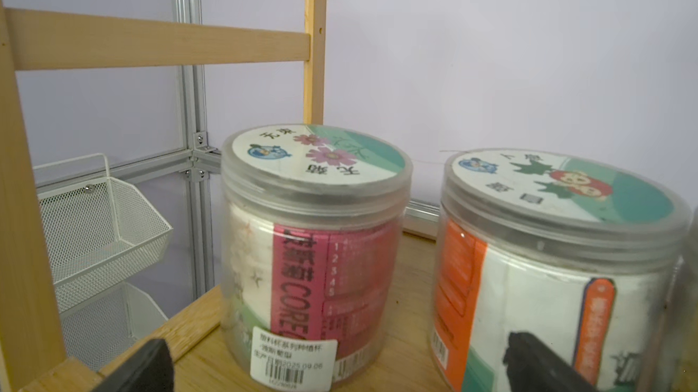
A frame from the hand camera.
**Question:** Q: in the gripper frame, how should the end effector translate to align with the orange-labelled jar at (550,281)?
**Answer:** Just 6.8 cm to the right and 0.2 cm up.

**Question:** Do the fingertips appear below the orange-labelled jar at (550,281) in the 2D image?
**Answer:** Yes.

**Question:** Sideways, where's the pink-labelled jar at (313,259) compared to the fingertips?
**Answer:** Just about 0.9 cm to the left.

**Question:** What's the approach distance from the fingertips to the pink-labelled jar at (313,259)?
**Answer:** Something like 3.6 cm.

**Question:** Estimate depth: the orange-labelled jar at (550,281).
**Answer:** Around 11.4 cm.

